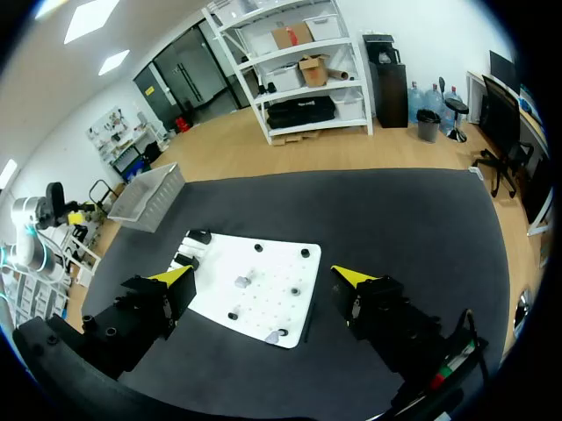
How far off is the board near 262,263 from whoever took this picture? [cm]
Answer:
29.0 centimetres
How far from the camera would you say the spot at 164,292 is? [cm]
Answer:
6.6 centimetres
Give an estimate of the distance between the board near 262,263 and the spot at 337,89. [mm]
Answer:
1987 millimetres
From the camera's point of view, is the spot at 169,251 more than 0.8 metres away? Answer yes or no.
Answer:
no
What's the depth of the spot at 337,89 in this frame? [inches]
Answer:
62.4 inches
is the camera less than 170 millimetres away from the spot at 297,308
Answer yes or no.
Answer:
no
